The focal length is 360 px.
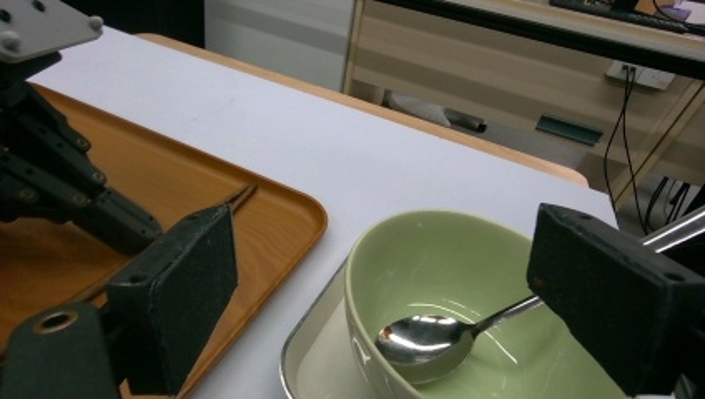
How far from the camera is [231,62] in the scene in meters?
0.627

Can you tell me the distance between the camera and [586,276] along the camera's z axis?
0.252 feet

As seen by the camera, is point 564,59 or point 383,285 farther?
point 564,59

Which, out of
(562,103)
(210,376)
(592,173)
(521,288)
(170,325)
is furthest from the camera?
(592,173)

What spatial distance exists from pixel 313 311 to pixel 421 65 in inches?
54.57

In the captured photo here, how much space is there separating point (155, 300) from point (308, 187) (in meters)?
0.260

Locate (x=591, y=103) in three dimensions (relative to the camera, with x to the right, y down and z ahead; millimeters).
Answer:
(819, -328, 1218)

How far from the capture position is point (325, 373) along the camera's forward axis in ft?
0.599

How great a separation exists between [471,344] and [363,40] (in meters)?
1.474

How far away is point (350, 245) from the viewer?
0.873ft

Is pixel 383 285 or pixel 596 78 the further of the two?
pixel 596 78

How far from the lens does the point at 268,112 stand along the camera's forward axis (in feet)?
1.421

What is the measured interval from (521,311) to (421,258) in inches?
2.23

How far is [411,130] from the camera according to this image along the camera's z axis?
452mm

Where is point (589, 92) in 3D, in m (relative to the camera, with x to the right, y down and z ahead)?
(0.804, -0.364, 1.205)

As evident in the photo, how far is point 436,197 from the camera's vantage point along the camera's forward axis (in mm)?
340

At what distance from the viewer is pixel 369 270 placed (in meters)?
0.181
